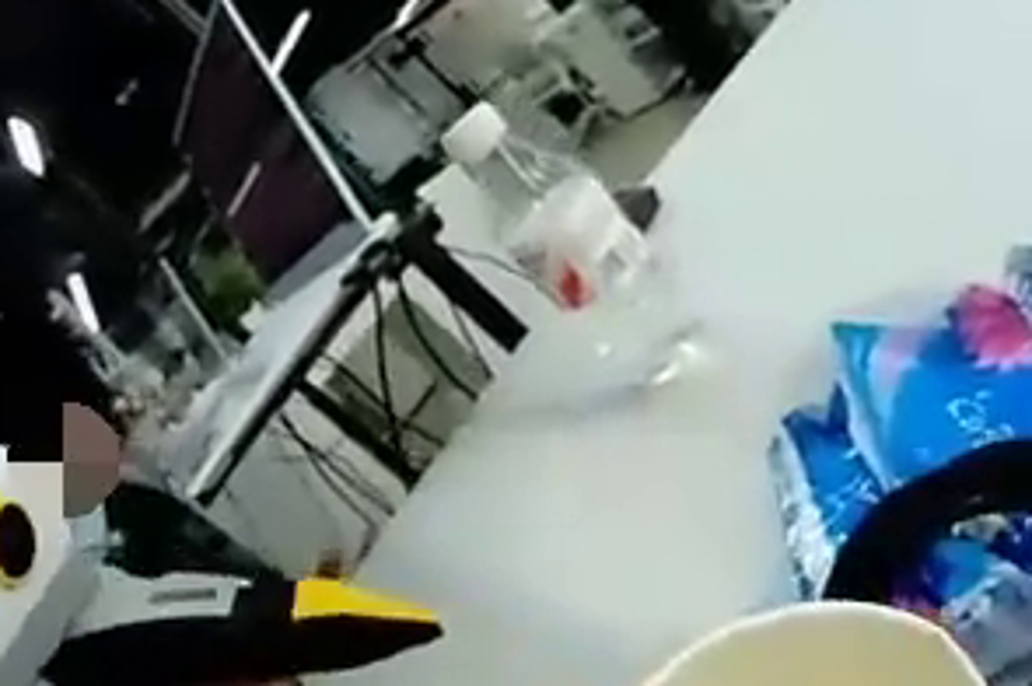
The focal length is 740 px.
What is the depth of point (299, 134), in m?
0.517
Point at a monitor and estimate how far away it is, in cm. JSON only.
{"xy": [271, 176], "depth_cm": 60.4}
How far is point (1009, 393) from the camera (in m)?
0.211
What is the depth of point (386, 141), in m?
4.594
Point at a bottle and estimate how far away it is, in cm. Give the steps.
Pixel: (564, 229)
Opposite edges: (526, 275), (618, 206)
Span in the image = √((618 - 526)² + (275 - 206)²) = 115 px
Real span ≈ 5.9 cm
Depth = focal length × real span / span in the image = 740 × 5.9 / 115 = 38.0 cm
